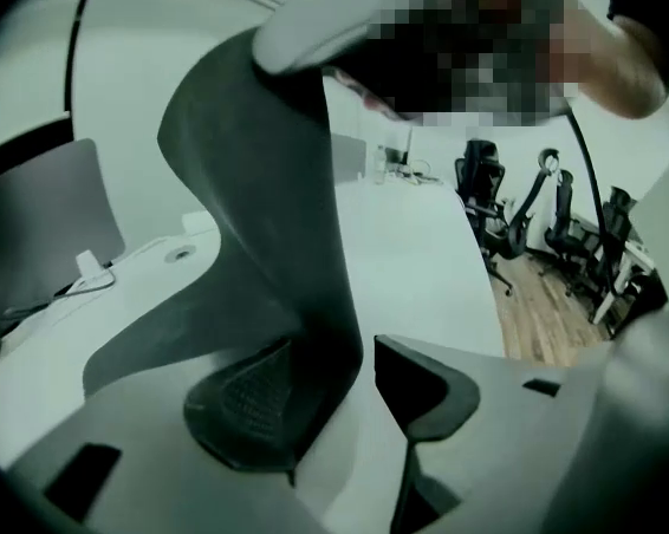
1. How far does the camera sit from pixel column 467, row 329?
6.2 in
2. For pixel column 461, row 150 and pixel column 424, row 256, whose distance to the camera is larger?
Pixel column 461, row 150
3. How far does the camera sit from pixel column 462, row 323?
6.5 in
4. Looking at this photo, what's the depth of pixel column 380, row 154?
34.1 in
5. What is the true 3D distance from pixel column 380, row 154 to pixel column 358, row 116?
30.6 in
